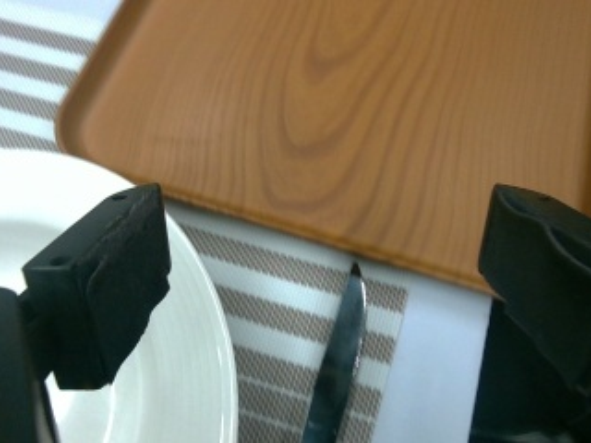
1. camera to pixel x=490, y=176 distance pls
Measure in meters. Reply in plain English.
0.195m, roughly.
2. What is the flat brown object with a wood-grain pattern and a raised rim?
A tray
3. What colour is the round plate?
The round plate is white.
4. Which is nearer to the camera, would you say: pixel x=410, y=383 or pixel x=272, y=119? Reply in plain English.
It's pixel x=410, y=383.
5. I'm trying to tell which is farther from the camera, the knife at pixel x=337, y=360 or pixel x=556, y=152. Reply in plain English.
It would be pixel x=556, y=152.
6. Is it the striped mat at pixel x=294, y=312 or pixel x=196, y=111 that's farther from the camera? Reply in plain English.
That's pixel x=196, y=111.
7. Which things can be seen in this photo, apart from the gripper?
A wood-grain tray, a white plate, a knife and a striped mat can be seen.
